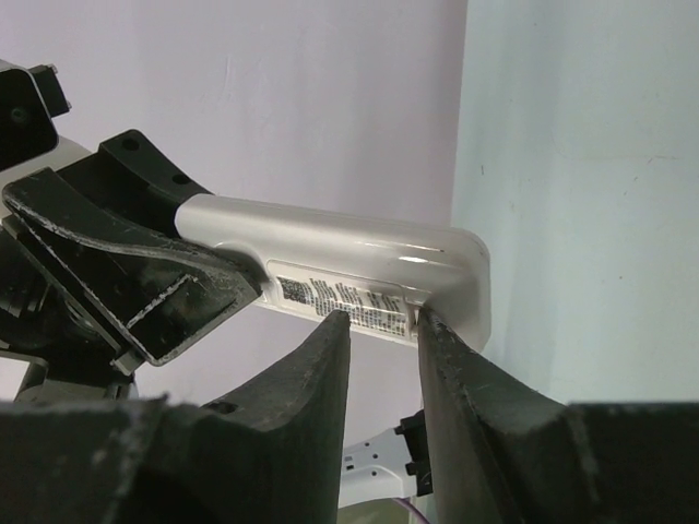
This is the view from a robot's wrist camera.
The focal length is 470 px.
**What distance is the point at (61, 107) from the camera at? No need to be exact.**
25cm

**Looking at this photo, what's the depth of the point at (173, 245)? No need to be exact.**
19cm

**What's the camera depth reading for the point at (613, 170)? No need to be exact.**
40cm

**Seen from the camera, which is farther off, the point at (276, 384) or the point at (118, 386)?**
The point at (118, 386)

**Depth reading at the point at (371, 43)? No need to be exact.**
70cm

